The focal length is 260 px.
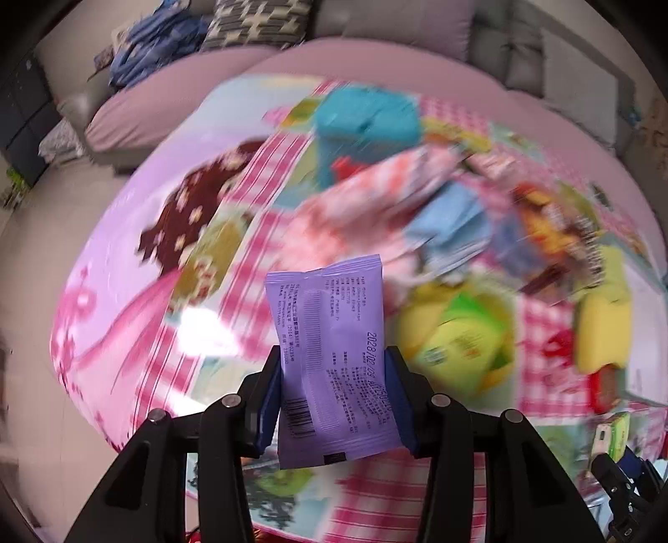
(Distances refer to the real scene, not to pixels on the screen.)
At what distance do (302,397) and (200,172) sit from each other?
25.7cm

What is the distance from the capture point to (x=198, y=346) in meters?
0.17

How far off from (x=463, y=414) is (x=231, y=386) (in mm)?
148

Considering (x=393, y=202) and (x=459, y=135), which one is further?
(x=459, y=135)

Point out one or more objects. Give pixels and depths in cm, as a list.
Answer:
- purple packet (334, 355): 10.7 cm

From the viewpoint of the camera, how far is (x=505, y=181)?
225mm

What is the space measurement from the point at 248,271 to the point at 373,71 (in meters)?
0.52

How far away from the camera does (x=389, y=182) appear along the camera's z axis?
151 mm

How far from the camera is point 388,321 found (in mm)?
181

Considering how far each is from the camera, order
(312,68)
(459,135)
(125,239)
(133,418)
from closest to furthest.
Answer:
(133,418)
(125,239)
(459,135)
(312,68)

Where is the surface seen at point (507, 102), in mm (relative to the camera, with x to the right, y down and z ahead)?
(469, -497, 426)

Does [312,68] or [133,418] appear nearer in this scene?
[133,418]

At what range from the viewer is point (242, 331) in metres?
0.18

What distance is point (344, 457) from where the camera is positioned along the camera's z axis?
0.09 metres

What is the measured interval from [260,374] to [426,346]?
0.10 meters

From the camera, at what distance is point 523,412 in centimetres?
14.7

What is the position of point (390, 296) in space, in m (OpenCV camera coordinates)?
(0.041, 0.006, 0.179)

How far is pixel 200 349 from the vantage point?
16.9cm
